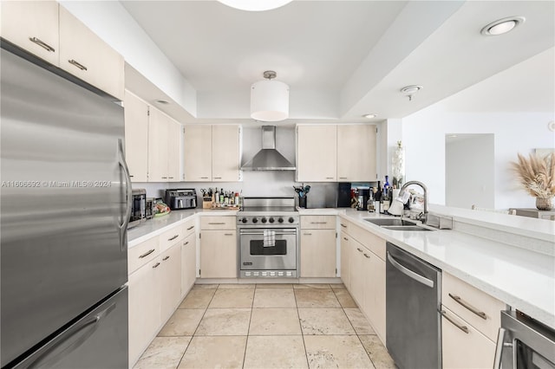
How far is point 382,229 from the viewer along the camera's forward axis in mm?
2033

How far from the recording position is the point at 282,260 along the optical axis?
3.22m

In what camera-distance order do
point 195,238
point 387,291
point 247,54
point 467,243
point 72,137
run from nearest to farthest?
point 72,137 → point 467,243 → point 387,291 → point 247,54 → point 195,238

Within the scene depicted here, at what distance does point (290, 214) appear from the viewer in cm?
325

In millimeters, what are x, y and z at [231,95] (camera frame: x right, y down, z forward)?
(-622, -1215, 3285)

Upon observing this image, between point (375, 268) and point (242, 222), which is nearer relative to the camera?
point (375, 268)

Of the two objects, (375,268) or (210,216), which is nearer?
(375,268)

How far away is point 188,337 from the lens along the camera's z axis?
2133 mm

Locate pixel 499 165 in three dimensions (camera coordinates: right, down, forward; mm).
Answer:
(4406, -369, 4762)

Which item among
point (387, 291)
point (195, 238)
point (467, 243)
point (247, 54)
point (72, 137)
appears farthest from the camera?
point (195, 238)

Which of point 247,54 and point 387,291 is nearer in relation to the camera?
point 387,291

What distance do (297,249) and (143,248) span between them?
77.7 inches

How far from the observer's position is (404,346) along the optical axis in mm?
1587

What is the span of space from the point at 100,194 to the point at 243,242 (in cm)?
220

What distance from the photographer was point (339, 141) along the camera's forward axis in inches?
139

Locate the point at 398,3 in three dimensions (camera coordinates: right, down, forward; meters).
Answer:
(0.83, -1.24, 1.64)

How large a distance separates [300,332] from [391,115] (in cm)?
274

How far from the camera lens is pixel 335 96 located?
3334mm

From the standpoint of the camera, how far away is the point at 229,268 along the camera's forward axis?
3.23 m

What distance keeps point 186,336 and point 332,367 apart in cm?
128

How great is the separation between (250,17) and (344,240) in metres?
2.60

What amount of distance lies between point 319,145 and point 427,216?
1.78 metres

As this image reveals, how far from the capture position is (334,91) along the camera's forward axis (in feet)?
10.9
